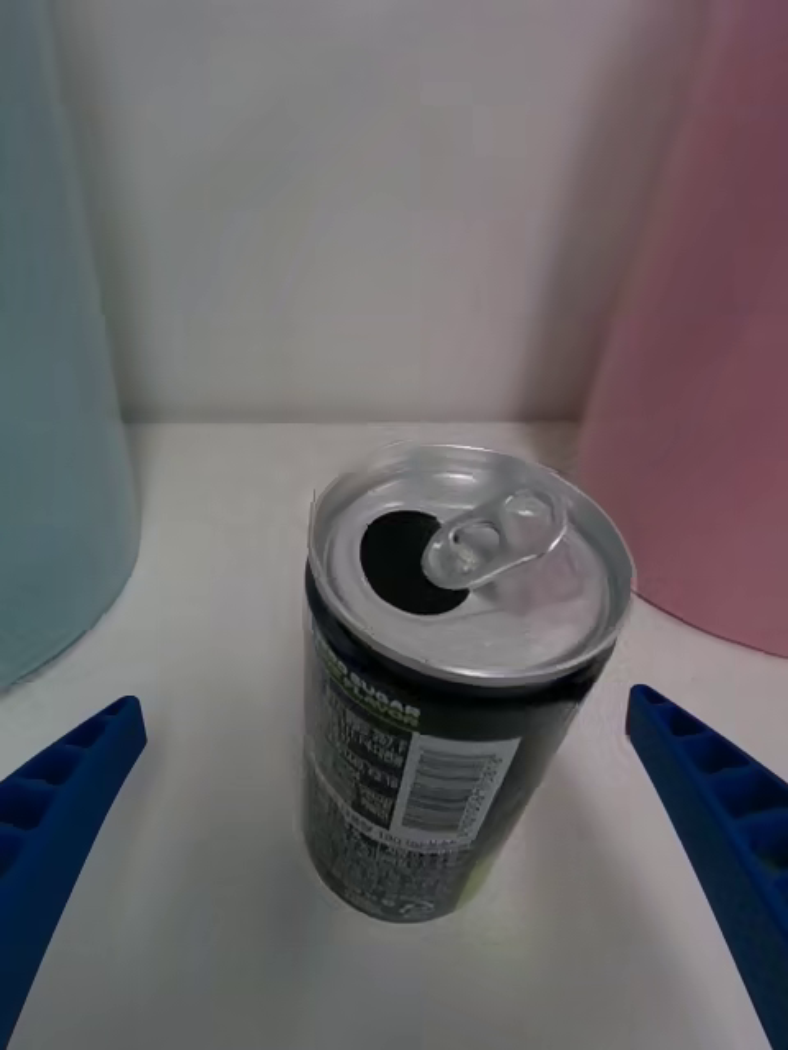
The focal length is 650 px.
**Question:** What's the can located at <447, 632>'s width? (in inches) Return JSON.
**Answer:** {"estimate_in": 1.8}

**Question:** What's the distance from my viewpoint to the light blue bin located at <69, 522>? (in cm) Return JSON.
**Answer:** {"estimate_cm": 17.9}

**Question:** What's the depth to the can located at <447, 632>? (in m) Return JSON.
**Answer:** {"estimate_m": 0.091}

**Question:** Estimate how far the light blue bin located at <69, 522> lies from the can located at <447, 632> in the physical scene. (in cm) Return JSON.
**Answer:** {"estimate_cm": 13.2}

